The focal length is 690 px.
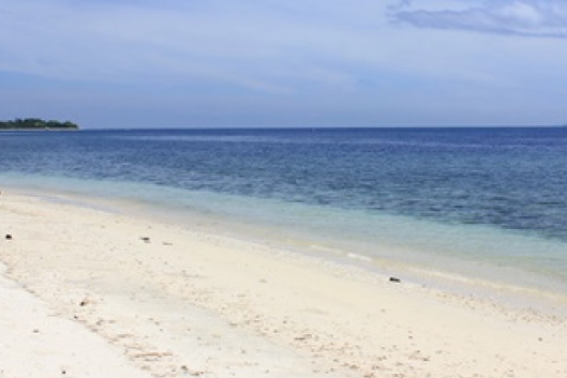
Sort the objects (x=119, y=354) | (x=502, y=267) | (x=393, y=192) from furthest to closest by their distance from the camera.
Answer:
(x=393, y=192) → (x=502, y=267) → (x=119, y=354)

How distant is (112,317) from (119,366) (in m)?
2.46

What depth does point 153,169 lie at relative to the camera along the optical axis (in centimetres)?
5618

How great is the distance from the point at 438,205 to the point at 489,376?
21383mm

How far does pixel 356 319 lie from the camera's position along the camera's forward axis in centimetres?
1147

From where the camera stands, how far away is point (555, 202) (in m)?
29.4

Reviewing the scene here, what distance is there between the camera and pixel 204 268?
609 inches

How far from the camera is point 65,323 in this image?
9.87 meters

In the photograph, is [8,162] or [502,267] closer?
[502,267]

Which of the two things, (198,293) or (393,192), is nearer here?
(198,293)

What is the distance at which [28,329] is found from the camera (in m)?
9.37

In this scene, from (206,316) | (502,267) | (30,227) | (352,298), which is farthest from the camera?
(30,227)

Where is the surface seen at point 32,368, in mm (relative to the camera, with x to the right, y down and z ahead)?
(-2626, 1881, 7808)

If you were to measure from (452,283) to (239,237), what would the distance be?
841cm

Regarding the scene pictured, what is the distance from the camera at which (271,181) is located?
43.0 meters

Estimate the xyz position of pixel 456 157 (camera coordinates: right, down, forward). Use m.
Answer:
(17.43, -3.10, 68.81)

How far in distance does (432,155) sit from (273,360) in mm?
67832

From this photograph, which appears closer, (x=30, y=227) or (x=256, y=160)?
(x=30, y=227)

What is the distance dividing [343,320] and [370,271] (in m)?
5.30

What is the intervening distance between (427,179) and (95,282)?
3212cm

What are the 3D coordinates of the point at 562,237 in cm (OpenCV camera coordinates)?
(869, 152, 2118)

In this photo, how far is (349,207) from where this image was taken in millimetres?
29505

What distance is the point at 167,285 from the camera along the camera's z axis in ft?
43.8
